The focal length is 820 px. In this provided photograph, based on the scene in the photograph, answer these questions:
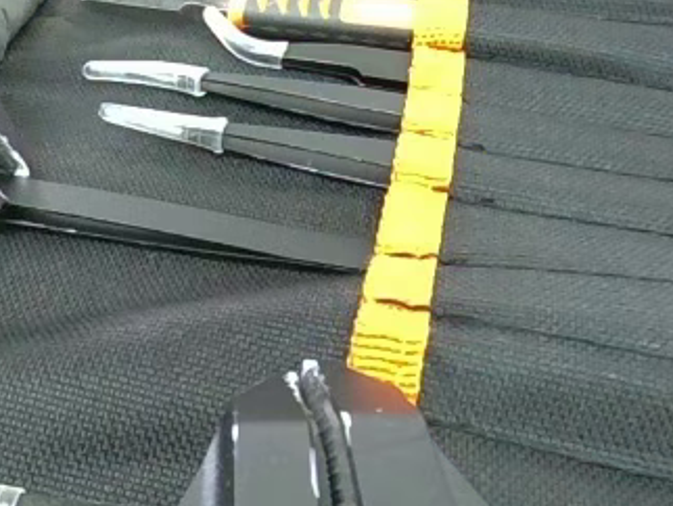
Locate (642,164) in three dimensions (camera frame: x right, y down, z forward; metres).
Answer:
(0.052, -0.015, 0.150)

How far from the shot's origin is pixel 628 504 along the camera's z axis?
0.344 feet

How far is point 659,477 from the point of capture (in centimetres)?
10.7

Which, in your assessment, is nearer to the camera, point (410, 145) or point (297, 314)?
point (297, 314)

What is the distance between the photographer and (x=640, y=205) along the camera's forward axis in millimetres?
142

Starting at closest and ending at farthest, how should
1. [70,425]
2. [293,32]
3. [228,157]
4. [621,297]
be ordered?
[70,425], [621,297], [228,157], [293,32]

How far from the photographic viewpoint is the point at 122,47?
0.171 metres

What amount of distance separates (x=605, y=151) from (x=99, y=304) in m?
0.091

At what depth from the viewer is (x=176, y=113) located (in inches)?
6.09

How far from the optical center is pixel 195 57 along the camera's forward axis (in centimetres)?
16.9

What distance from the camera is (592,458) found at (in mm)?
108

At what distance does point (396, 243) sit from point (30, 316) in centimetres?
5.8

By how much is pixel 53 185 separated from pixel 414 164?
6.2 centimetres

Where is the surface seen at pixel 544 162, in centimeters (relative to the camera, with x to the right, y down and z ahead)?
(3.5, -1.5, 14.9)

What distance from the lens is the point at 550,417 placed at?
11.1 cm

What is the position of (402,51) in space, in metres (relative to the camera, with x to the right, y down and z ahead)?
(0.013, -0.041, 0.178)

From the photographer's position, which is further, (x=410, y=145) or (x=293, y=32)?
(x=293, y=32)

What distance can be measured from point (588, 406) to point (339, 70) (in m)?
0.084

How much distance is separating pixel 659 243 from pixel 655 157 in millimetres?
23

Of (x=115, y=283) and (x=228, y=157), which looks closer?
(x=115, y=283)

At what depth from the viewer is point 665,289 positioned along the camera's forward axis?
12.8 centimetres

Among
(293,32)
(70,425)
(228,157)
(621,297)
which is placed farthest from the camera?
(293,32)

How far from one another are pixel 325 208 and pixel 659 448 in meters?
0.063
